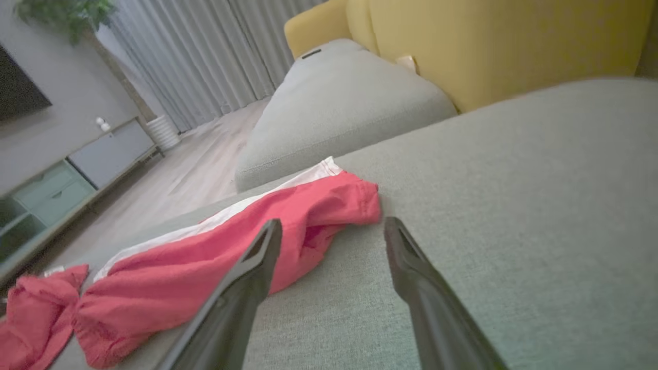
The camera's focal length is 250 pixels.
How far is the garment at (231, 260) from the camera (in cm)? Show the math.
True span ≈ 28.7 cm
Opposite edges: (75, 331), (377, 194)
Span in pixels = √((377 - 75)² + (331 - 194)²) = 332 px
Depth = focal length × true span / span in pixels = 250 × 28.7 / 332 = 21.6 cm
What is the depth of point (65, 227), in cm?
200.7
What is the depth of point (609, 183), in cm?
17.7
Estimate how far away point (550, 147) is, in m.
0.23
